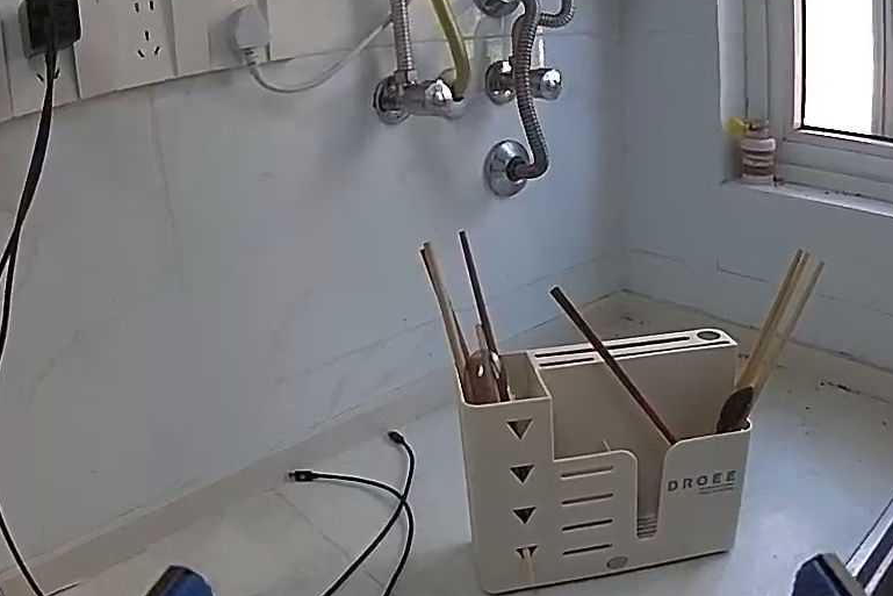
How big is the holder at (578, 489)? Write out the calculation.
True span: about 21.0 cm
Edges: (465, 478), (749, 443)
Apparent span = sqrt((749 - 465)^2 + (478 - 443)^2) = 286 px
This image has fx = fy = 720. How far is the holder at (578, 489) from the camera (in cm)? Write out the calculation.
Depth = focal length * true span / apparent span = 720 * 21.0 / 286 = 52.9 cm
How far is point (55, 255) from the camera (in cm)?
48.4
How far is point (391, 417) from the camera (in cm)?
77.4
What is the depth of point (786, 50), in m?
0.770
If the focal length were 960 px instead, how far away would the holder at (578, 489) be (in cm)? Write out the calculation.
Depth = focal length * true span / apparent span = 960 * 21.0 / 286 = 70.5 cm
